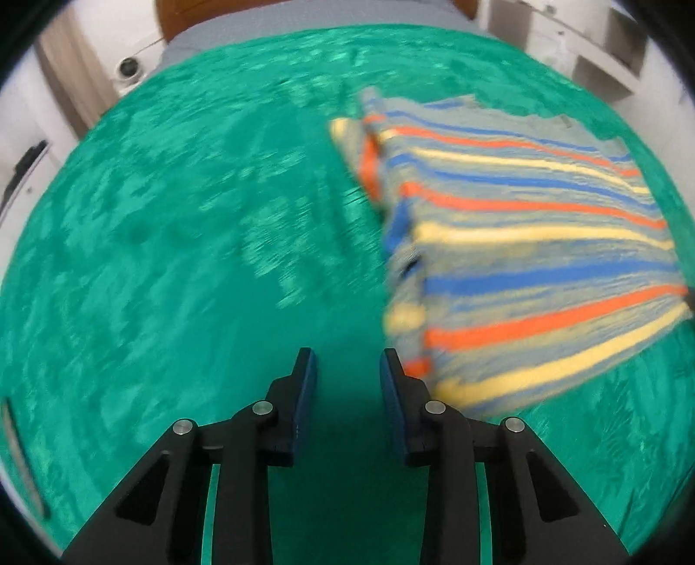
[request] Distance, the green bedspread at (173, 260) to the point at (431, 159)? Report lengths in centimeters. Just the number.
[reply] 18.3
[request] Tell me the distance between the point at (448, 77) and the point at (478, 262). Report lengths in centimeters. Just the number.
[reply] 30.7
